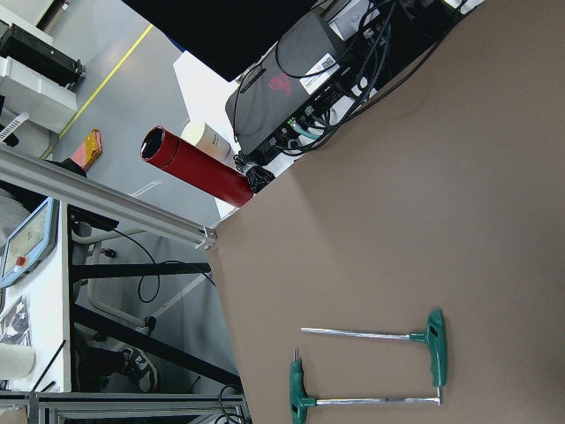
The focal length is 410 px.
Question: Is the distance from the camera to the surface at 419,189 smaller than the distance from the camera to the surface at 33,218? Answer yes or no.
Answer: yes

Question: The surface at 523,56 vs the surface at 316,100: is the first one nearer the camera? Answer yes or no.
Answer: yes

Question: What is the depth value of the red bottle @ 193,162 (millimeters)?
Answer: 709

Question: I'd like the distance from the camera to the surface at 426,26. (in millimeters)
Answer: 630

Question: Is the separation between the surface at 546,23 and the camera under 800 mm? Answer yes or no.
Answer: yes

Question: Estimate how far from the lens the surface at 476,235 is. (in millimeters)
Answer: 469

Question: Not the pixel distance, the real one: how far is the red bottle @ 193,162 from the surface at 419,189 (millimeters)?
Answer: 380

